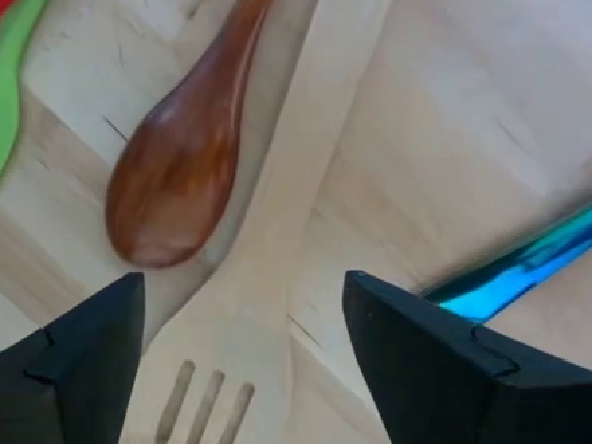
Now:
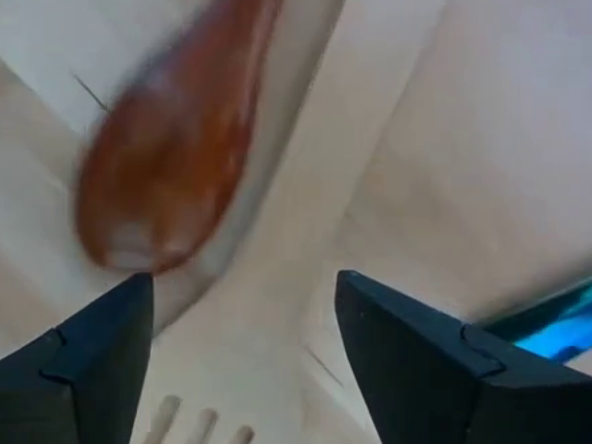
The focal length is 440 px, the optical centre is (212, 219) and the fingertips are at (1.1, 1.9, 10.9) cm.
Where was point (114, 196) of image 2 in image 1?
[136, 207]
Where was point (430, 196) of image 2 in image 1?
[378, 193]
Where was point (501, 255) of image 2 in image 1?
[439, 235]
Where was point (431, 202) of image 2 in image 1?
[379, 197]
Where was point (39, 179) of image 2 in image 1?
[80, 196]
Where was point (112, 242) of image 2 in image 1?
[136, 242]
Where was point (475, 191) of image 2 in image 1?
[413, 187]
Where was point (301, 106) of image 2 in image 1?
[274, 127]
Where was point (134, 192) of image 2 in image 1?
[151, 203]
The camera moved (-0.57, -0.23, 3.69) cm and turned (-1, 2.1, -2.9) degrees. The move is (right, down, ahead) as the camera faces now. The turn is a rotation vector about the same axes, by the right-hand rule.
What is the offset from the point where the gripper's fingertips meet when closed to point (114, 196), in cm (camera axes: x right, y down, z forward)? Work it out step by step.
Match in image 1: (136, 207)
Lens distortion: small
Without the rotation = (136, 207) rotated by (1, -2.1, 2.9) degrees = (120, 195)
Disparity in x = 120 - 114 = 6 px, too small to triangulate
Depth ≈ 11.4 cm
Right of the camera = (x - centre x) · depth / focal length = (114 - 212) · 11.4 / 440 = -2.5 cm
Down from the camera = (y - centre y) · depth / focal length = (196 - 219) · 11.4 / 440 = -0.6 cm
Offset = (right, down, depth) - fingertips = (-2.5, -0.6, 11.4) - (1.1, 1.9, 10.9) = (-3.6, -2.5, 0.5) cm
Would closing now pinch that exact spot? no
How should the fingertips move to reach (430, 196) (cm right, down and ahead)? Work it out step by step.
Match in image 1: (378, 193)
Lens distortion: small
Without the rotation = (378, 193) rotated by (1, -2.1, 2.9) degrees = (361, 194)
Disparity in x = 361 - 430 = -69 px
Pixels from centre = 361 - 212 = 149 px
Depth = (focal length · move right - pixels from centre · move ahead) / disparity = (440 · (-0.57) - 149 · 3.69) / (-69) = (-250.8 - 549.81) / (-69) = -800.61 / (-69) = 11.6 cm
Right of the camera = (x - centre x) · depth / focal length = (430 - 212) · 11.6 / 440 = 5.7 cm
Down from the camera = (y - centre y) · depth / focal length = (196 - 219) · 11.6 / 440 = -0.6 cm
Offset = (right, down, depth) - fingertips = (5.7, -0.6, 11.6) - (1.1, 1.9, 10.9) = (4.6, -2.5, 0.7) cm
Would closing now pinch that exact spot? no
